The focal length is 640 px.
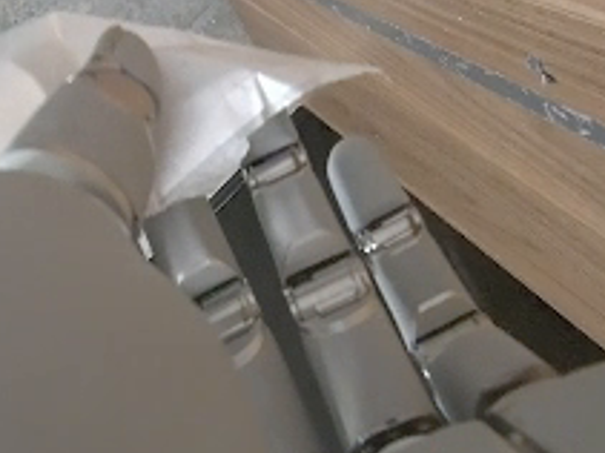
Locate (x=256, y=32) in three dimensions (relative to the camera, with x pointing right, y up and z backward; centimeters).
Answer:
(-7.2, 24.5, -93.7)

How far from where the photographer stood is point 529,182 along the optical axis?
0.512 metres

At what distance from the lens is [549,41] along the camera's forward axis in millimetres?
383

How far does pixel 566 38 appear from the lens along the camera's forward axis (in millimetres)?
369

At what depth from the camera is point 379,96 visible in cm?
66.8

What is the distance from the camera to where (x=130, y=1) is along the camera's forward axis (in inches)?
35.27

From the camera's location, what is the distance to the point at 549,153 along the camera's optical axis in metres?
0.458

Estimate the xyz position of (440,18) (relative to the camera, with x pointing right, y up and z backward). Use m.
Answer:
(0.087, 0.124, -0.467)

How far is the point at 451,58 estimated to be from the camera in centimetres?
49.1

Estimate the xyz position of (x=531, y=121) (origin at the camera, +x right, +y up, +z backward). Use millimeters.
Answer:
(144, 59, -453)

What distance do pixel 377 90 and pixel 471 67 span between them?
200 mm

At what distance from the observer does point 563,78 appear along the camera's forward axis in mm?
394

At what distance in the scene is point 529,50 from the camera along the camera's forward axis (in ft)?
1.329
